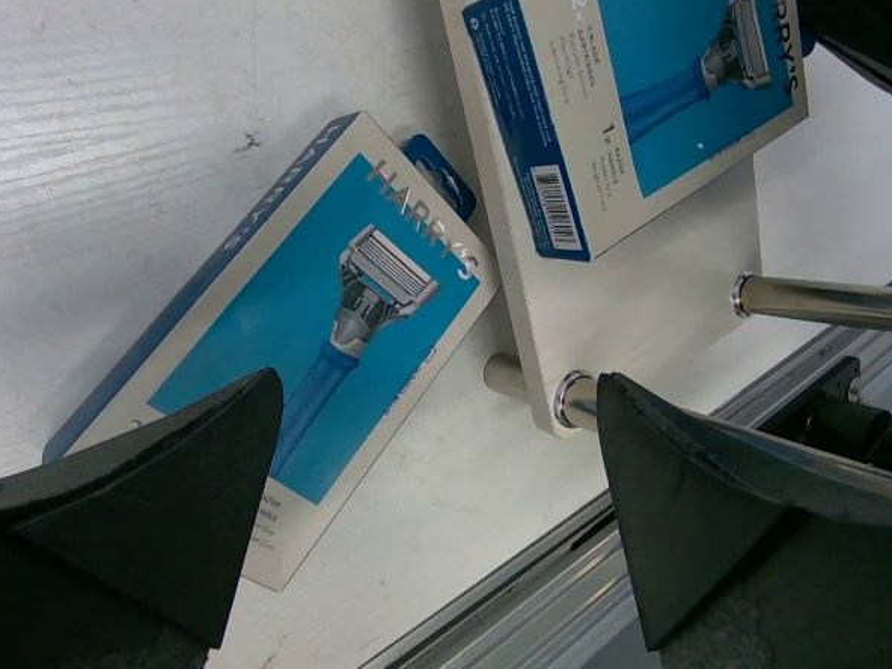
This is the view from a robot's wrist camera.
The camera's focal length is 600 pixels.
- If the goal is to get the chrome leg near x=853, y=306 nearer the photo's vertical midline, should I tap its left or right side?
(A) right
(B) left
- A
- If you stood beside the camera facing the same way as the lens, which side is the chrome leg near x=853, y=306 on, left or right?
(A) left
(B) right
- B
